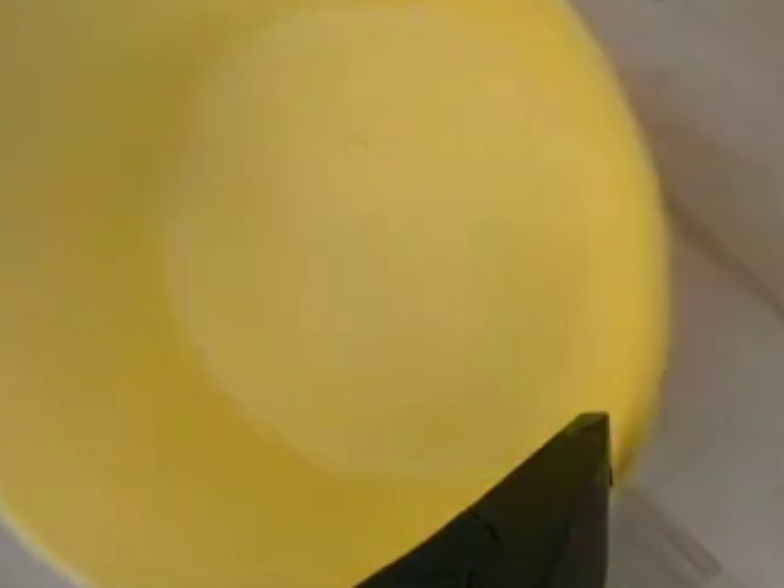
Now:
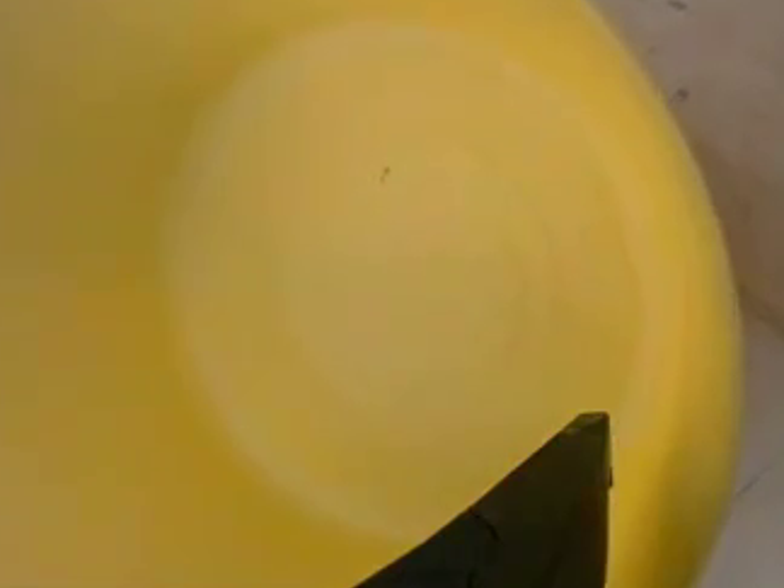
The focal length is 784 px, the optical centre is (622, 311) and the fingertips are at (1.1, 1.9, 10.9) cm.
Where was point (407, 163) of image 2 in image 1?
[381, 137]
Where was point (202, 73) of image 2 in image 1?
[196, 53]
